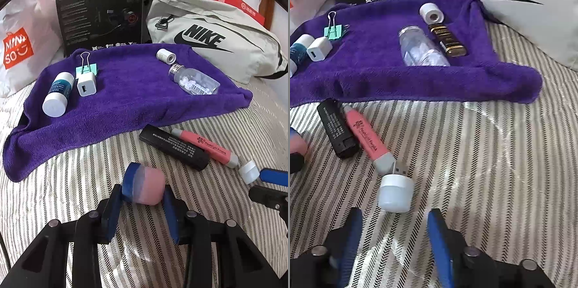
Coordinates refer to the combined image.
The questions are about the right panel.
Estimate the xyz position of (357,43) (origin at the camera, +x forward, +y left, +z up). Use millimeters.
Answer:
(254, 105, 154)

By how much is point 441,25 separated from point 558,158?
0.21 meters

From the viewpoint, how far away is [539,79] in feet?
0.52

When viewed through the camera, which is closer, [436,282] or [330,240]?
[330,240]

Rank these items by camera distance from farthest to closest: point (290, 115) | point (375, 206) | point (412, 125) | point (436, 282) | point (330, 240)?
1. point (290, 115)
2. point (412, 125)
3. point (375, 206)
4. point (436, 282)
5. point (330, 240)

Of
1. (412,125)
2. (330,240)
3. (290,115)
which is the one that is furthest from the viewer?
(290,115)

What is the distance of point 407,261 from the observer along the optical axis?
0.12m

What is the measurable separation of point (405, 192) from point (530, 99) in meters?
0.14

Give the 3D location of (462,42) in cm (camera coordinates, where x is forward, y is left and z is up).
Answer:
(22.8, -4.2, 12.8)

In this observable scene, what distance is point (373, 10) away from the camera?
0.28 meters

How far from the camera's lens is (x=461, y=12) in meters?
0.25

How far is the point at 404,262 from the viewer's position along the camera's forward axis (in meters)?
0.12

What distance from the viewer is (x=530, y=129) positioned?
0.17 metres

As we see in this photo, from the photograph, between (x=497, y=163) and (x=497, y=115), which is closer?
(x=497, y=163)

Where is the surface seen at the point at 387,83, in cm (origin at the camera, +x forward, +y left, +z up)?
(17.1, 4.0, 5.5)

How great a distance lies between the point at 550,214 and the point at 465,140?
9.3 cm

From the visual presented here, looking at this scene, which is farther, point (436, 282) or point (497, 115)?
point (497, 115)

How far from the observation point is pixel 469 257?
0.233 ft

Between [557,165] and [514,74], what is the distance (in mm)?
84

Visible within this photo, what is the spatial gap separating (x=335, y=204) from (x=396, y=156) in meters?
0.06

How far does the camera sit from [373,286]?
107 mm

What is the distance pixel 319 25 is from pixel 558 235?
1.516 ft

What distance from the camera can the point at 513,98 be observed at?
173 millimetres
